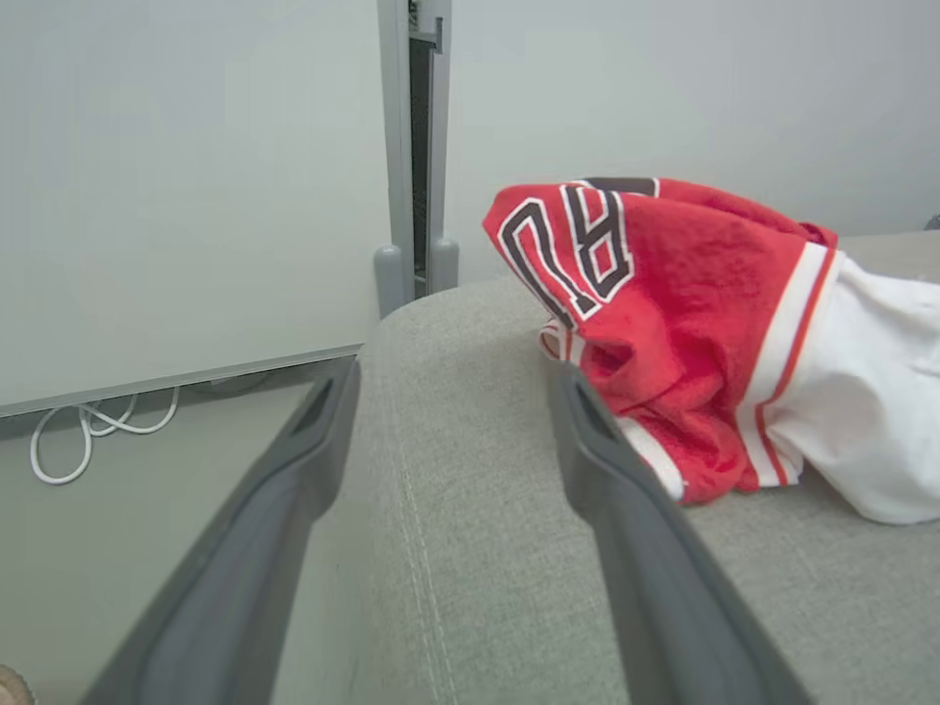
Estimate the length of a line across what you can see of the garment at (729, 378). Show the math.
True span ≈ 13.5 cm
Opposite edges: (717, 497), (748, 201)
Span in the image = √((748 - 717)² + (497 - 201)²) = 298 px
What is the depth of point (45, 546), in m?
0.553
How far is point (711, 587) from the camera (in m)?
0.059
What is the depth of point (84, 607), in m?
0.505
